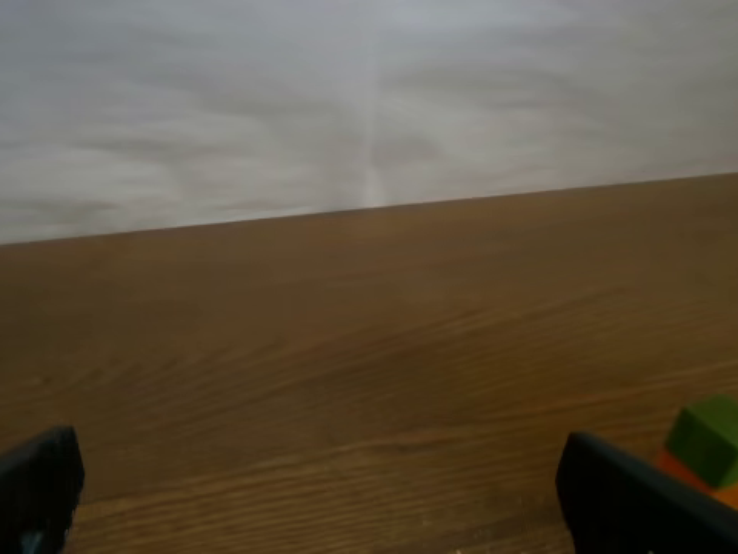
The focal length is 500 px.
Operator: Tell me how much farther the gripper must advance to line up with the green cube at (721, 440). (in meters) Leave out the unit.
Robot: 0.098
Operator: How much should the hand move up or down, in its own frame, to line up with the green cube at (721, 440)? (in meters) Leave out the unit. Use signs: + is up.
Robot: -0.087
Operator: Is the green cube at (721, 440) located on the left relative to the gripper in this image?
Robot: No.
